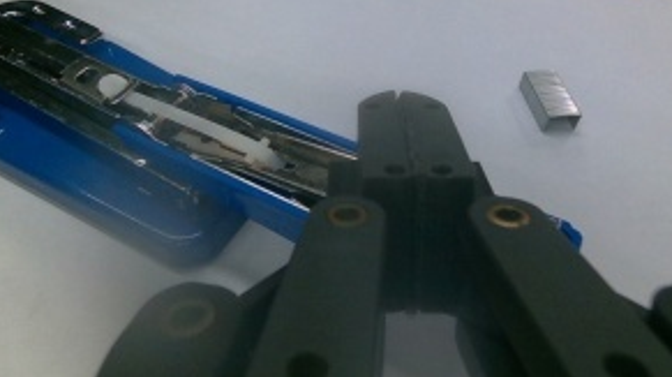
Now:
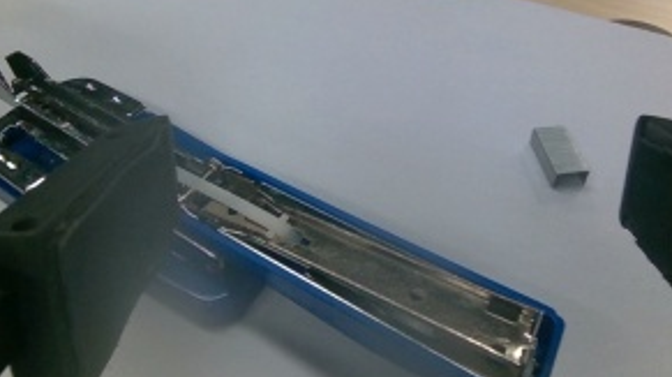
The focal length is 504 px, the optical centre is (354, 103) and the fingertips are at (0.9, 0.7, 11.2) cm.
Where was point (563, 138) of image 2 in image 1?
[553, 82]
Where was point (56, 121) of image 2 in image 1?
out of view
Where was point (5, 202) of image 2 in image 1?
out of view
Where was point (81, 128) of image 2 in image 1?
[26, 57]
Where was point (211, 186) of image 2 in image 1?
[181, 112]
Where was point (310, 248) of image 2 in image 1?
[295, 171]
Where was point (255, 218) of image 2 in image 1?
[232, 144]
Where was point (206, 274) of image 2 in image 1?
[178, 211]
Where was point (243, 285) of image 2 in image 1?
[219, 224]
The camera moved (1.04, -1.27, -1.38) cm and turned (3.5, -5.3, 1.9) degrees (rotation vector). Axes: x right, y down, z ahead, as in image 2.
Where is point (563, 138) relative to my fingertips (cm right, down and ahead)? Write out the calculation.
Same point in image 1: (553, 82)
Lens distortion: small
Without the rotation = (553, 82) rotated by (-3.5, 5.3, -1.9) degrees = (609, 105)
Disparity in x = 609 − 563 = 46 px
Pixels from centre = 609 − 354 = 255 px
Depth = (focal length × move right − pixels from centre × move ahead) ÷ disparity = (504 × 1.04 − 255 × (-1.38)) ÷ 46 = (524.16 − (-351.9)) ÷ 46 = 876.06 ÷ 46 = 19.0 cm
Right of the camera = (x − centre x) × depth ÷ focal length = (563 − 354) × 19.0 ÷ 504 = 7.9 cm
Down from the camera = (y − centre y) × depth ÷ focal length = (138 − 103) × 19.0 ÷ 504 = 1.3 cm
Offset = (right, down, depth) − fingertips = (7.9, 1.3, 19.0) − (0.9, 0.7, 11.2) = (7.0, 0.6, 7.8) cm
Would closing now pinch that exact spot? no
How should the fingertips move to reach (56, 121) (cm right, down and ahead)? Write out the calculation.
Same point in image 1: out of view, so can't triangulate
Depth by eye ≈ 17.8 cm
Right of the camera = (x − centre x) × depth ÷ focal length = (56 − 354) × 17.8 ÷ 504 = -10.5 cm
Down from the camera = (y − centre y) × depth ÷ focal length = (121 − 103) × 17.8 ÷ 504 = 0.6 cm
Offset = (right, down, depth) − fingertips = (-10.5, 0.6, 17.8) − (0.9, 0.7, 11.2) = (-11.4, -0.1, 6.6) cm
Would closing now pinch that exact spot? no
